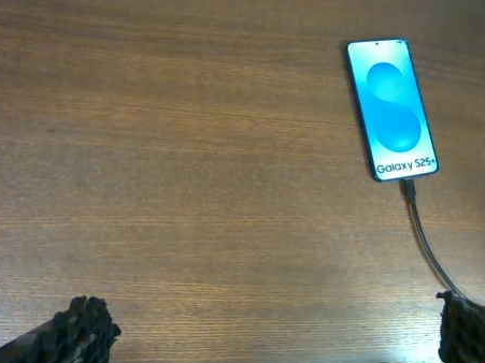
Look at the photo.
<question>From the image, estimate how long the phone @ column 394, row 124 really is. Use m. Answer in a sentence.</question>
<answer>Taking its longest dimension, the phone @ column 394, row 124 measures about 0.155 metres.</answer>
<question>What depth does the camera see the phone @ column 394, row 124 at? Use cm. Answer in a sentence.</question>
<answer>The z-distance from the camera to the phone @ column 394, row 124 is 37.3 centimetres.</answer>
